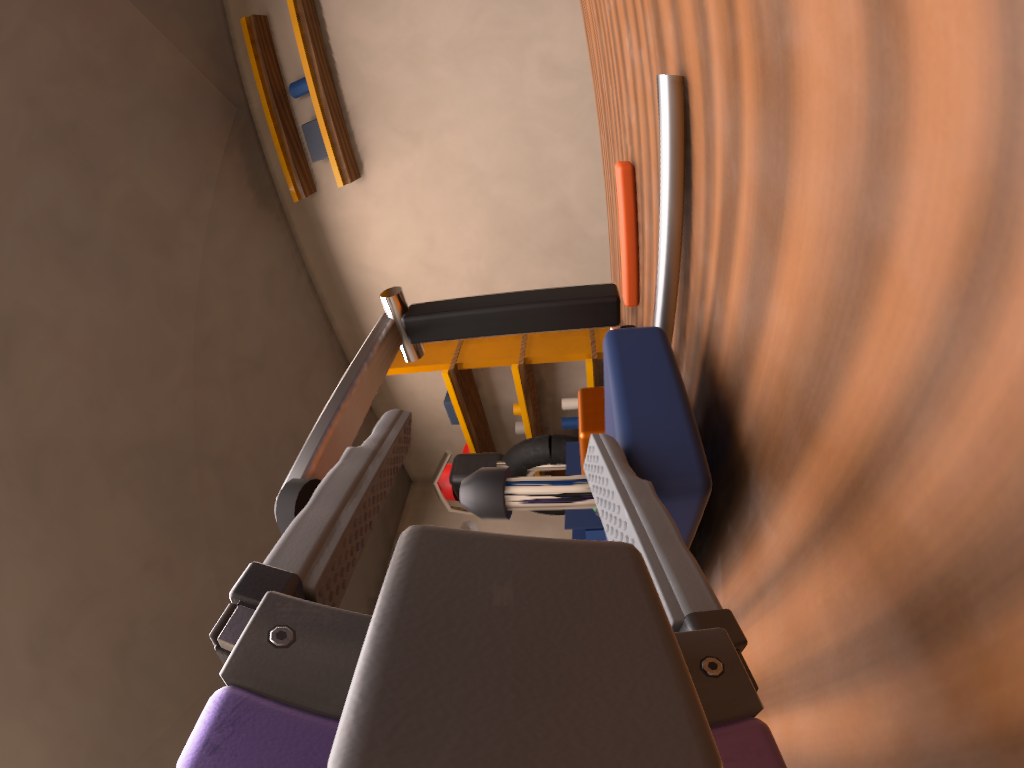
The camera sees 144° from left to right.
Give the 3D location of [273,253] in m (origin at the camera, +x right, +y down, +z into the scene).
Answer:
(-1.678, -0.918, 2.423)

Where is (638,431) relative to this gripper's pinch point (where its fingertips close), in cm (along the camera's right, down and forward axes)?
(6.0, -0.3, 0.3)

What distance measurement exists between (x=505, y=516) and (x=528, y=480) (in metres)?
0.021

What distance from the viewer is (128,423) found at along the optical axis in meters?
1.312

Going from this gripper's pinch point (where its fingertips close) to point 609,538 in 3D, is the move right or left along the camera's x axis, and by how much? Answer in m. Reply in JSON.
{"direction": "right", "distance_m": 0.037}

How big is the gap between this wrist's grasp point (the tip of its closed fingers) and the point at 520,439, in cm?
370.6

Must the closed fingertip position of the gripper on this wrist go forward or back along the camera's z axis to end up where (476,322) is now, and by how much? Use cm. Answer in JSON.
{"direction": "forward", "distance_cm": 40.6}

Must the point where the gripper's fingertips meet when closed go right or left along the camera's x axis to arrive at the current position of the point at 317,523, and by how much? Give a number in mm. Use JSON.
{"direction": "left", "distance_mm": 42}

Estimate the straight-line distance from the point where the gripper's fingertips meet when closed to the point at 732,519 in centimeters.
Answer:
12.8

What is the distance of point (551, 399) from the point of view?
11.353 ft

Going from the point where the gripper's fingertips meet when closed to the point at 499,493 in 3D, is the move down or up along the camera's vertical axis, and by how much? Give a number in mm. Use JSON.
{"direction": "down", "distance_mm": 30}

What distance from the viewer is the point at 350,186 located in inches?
93.59

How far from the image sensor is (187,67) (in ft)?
4.382

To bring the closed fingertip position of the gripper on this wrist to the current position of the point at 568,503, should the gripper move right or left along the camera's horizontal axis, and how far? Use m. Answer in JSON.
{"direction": "right", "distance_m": 0.033}

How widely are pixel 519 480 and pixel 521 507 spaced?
0.045 ft

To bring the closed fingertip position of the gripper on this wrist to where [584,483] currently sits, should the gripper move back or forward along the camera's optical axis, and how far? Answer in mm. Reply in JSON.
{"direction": "forward", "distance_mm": 25}

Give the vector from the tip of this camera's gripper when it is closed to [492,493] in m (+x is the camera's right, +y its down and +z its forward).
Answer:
(-0.004, 0.030, 0.027)

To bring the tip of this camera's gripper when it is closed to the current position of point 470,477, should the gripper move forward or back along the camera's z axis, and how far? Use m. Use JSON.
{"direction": "forward", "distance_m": 0.037}

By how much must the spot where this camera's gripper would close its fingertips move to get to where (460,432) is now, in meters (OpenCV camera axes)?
(-0.489, 0.441, 3.693)

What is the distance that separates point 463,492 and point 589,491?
63 millimetres
